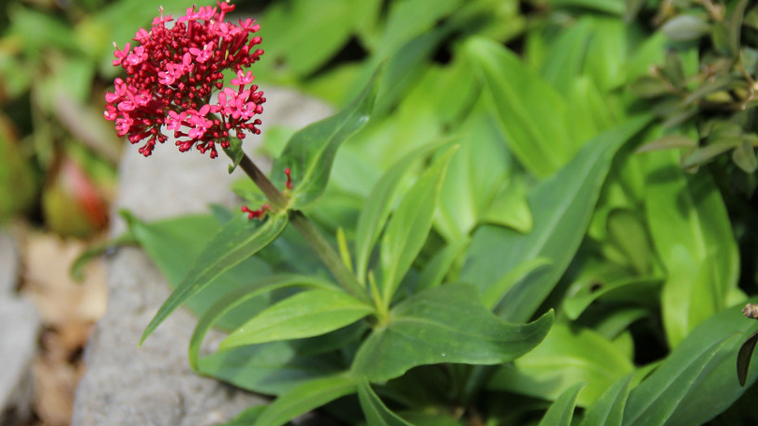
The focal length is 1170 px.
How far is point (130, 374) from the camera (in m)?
0.501
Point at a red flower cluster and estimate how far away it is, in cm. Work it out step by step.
Location: (187, 81)
Edges: (114, 124), (260, 40)
Span in pixels = sqrt((260 - 114)^2 + (124 - 40)^2) = 168 px
Actual span: about 5.4 cm
Depth = focal length * actual span / span in pixels = 1170 * 5.4 / 168 = 37.6 cm
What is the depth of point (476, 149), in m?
0.578
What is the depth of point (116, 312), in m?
0.532
